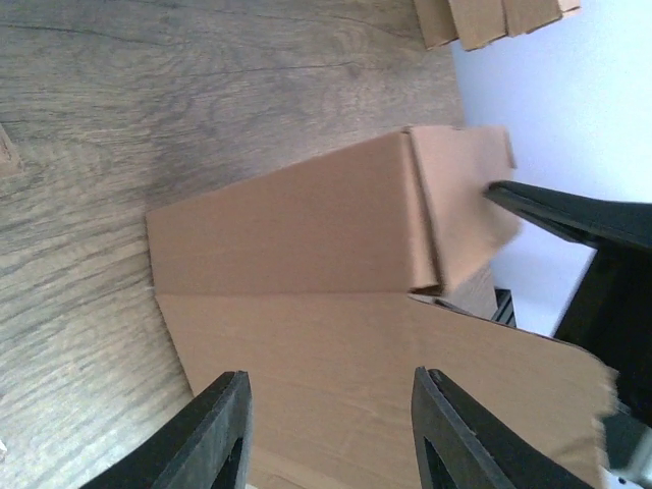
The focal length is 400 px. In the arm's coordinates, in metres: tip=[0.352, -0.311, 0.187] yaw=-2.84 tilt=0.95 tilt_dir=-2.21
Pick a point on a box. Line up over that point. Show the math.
Box: pixel (286, 269)
Going straight down, the gripper lands at: (84, 330)
Gap right in the picture ≈ 0.035 m
Gap up in the picture ≈ 0.031 m
Picture right, in the arm's axes = (cos(yaw), sin(yaw)) = (cos(-2.84), sin(-2.84)) = (-0.955, -0.297)
Picture up, in the arm's axes = (-sin(yaw), cos(yaw)) = (0.297, -0.955)
Move = gap right × picture right + gap up × picture up = 0.035 × (-0.955, -0.297) + 0.031 × (0.297, -0.955) = (-0.024, -0.040) m
Target = tip + move = (0.352, -0.311) + (-0.024, -0.040) = (0.328, -0.351) m
Length of the move = √((-0.024)² + (-0.040)²) = 0.047 m
Already lined up (within 0.02 m)? 0.047 ≥ 0.02, so no
